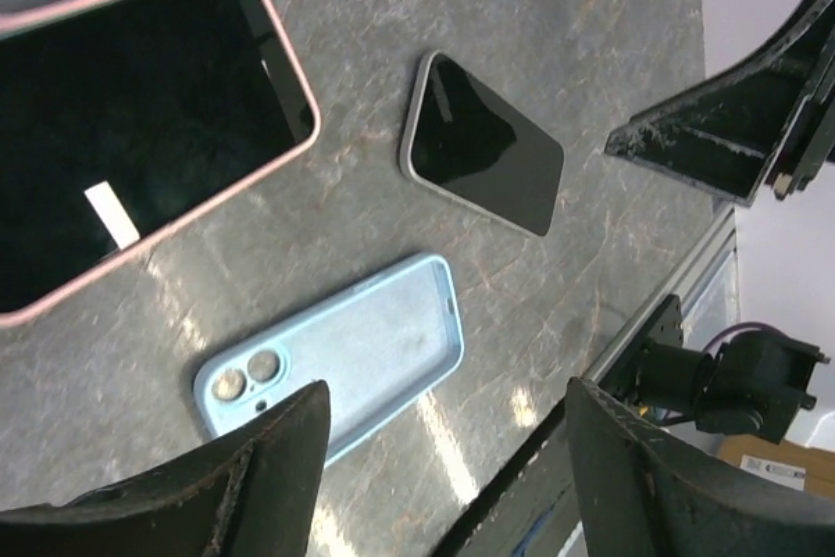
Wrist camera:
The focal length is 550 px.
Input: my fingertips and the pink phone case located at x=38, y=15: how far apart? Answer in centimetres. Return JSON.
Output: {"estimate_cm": 16.9}
